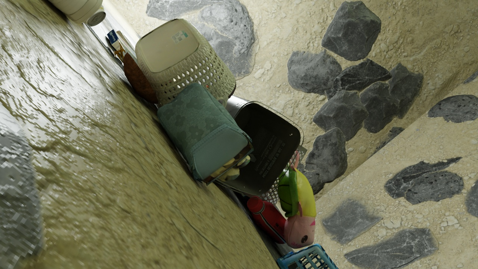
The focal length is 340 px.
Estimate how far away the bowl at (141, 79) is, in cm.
66.9
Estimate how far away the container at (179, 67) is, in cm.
76.3
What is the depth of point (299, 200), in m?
0.800
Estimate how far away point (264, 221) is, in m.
0.831
